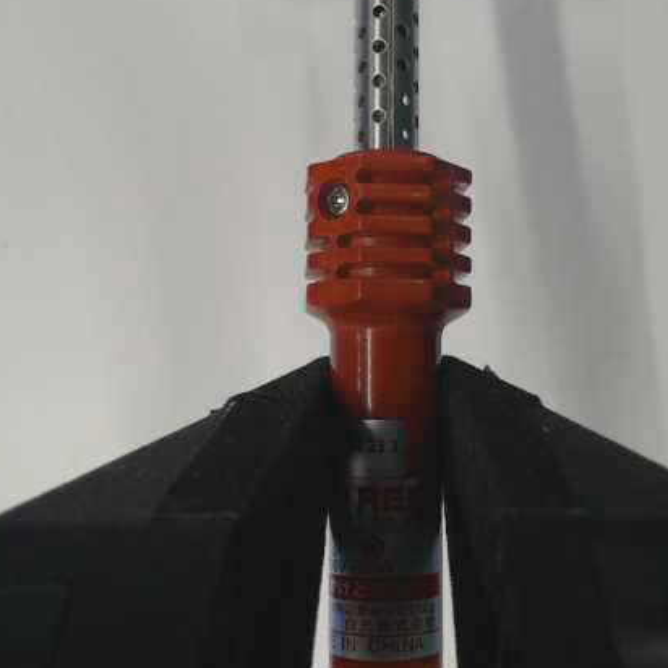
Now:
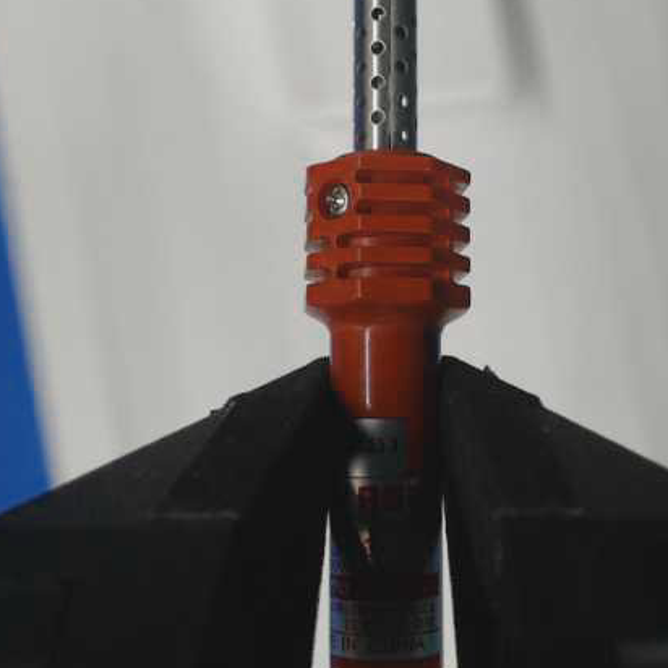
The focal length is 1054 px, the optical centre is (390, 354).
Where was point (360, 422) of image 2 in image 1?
moved
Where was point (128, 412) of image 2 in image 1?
[8, 374]
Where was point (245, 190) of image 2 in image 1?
[163, 77]
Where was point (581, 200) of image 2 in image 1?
[625, 116]
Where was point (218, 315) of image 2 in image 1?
[125, 252]
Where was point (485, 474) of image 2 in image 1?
on the gripper
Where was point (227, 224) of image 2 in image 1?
[138, 126]
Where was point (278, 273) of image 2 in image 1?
[207, 198]
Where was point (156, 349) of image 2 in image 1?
[43, 294]
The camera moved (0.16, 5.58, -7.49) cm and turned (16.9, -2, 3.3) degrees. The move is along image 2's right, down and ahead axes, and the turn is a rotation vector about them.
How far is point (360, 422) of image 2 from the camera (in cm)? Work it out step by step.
In image 1: it moved, so can't triangulate
Depth ≈ 14.9 cm
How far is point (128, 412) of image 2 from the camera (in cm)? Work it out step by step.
In image 1: (8, 374)
Lens distortion: small
With the camera's turn undone = (8, 374) rotated by (-16.9, 2, -3.3) degrees = (41, 716)
Parallax in y = 716 - 412 = 304 px
Pixels from centre = 716 - 354 = 362 px
Depth = (focal length · move down - pixels from centre · move ahead) / parallax = (1054 · 5.58 - 362 · (-7.49)) / 304 = (5881.32 - (-2711.38)) / 304 = 8592.7 / 304 = 28.3 cm
